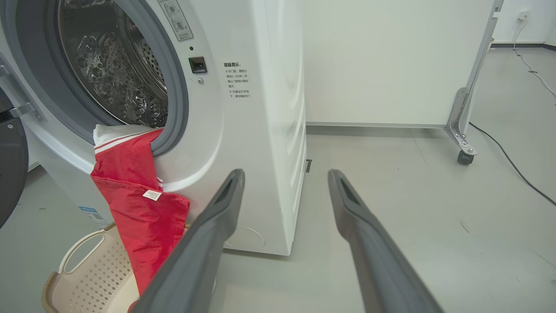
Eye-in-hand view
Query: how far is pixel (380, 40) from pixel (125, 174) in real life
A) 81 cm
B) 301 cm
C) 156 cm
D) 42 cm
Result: A
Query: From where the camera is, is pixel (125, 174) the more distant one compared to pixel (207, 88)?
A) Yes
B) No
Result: A
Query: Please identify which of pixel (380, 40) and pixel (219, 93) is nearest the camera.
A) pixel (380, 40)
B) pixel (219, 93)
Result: B
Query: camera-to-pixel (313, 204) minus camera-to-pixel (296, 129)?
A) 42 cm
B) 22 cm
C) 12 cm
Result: C
